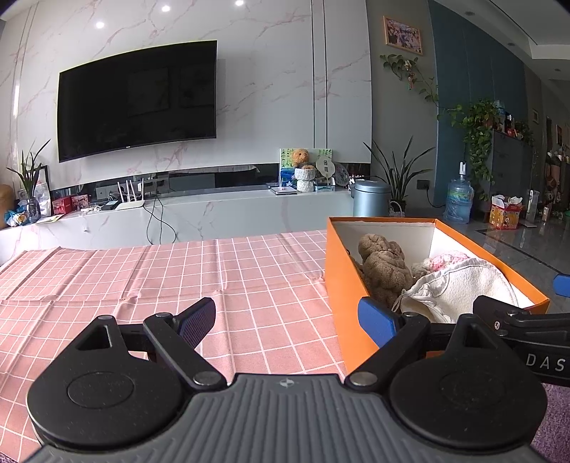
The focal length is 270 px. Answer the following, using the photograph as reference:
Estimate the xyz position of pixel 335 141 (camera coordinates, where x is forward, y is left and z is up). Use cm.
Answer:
(186.9, -36.4, 72.3)

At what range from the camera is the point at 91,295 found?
39.5cm

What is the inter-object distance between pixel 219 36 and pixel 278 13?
478mm

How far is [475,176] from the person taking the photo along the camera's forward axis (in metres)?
2.094

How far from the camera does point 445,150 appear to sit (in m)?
2.102

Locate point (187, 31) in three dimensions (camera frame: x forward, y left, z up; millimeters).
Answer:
(1344, 701, 1457)

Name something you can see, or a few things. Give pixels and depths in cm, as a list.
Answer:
- white TV bench (214, 210): 158.7 cm
- pink checked tablecloth (143, 278): 46.9 cm
- grey bin (371, 198): 156.6 cm
- wall TV (139, 100): 136.6 cm

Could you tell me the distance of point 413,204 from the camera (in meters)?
2.228

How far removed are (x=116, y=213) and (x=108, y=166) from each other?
42.5 centimetres

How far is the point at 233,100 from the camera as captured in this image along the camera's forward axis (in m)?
1.612

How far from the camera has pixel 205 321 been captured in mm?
124

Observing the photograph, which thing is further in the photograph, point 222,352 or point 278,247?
point 278,247

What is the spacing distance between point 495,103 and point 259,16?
262.2 centimetres

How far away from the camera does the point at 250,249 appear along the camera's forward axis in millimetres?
604

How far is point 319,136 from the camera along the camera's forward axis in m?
1.830

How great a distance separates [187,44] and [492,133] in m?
2.696

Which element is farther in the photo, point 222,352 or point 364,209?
point 364,209
